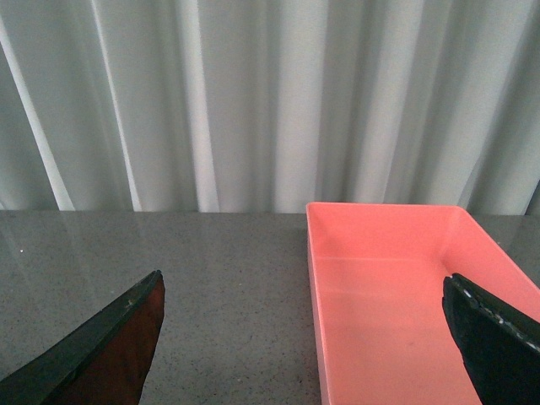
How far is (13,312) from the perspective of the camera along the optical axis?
1.546 feet

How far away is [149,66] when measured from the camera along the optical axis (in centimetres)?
59.0

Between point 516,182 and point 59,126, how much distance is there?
902mm

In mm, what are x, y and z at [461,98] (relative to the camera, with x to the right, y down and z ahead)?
(342, -194, 597)

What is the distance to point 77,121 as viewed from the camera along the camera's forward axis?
2.110 feet

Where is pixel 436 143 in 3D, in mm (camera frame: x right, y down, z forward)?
(332, -127, 665)

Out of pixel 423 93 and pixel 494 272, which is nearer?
pixel 494 272

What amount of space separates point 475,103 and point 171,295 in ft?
1.980

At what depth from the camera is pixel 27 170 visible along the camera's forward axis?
697 millimetres

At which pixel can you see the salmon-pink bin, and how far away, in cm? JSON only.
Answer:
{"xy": [396, 321], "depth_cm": 45.1}

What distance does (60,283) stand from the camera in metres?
0.520

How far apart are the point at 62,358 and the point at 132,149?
0.632m

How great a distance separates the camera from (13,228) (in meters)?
0.660

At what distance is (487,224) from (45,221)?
903 mm

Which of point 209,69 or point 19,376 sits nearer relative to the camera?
point 19,376

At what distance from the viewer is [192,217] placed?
69.8 cm

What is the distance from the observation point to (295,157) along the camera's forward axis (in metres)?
0.652

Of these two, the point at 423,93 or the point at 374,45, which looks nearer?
the point at 374,45
